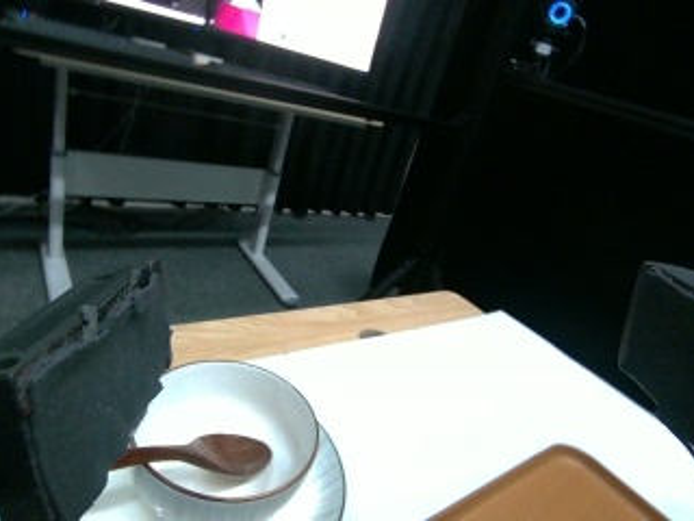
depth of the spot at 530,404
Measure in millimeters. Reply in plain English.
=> The z-distance from the camera to the spot at 530,404 is 534 millimeters.
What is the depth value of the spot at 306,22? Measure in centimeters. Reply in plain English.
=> The depth of the spot at 306,22 is 162.4 centimeters.
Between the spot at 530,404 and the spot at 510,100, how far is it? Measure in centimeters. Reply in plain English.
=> The straight-line distance between the spot at 510,100 and the spot at 530,404 is 123.3 centimeters.
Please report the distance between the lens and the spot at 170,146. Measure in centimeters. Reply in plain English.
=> Along the camera's viewing axis, the spot at 170,146 is 190.0 centimeters out.
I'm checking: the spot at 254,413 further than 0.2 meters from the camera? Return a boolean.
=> true
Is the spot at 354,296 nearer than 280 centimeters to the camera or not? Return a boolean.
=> true
